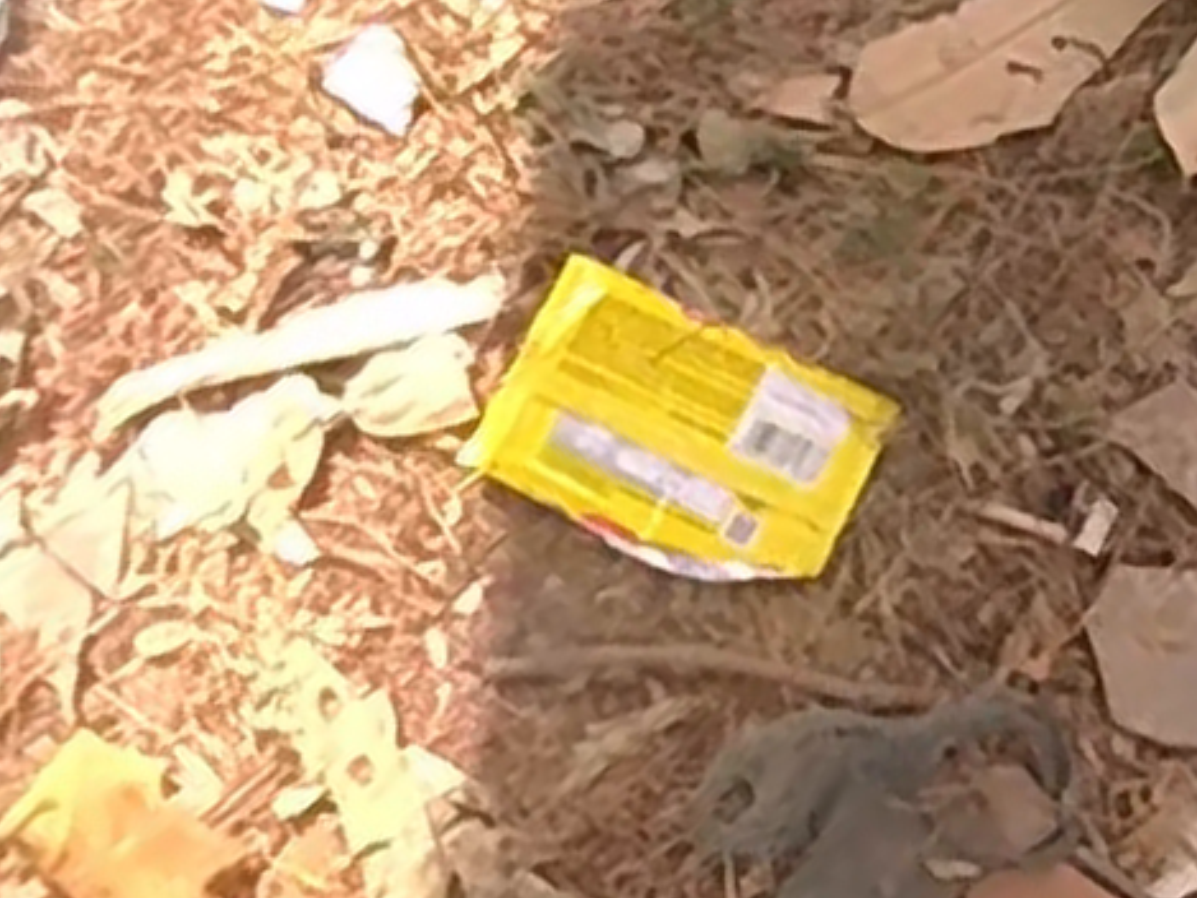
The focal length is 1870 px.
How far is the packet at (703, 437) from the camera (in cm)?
73.4
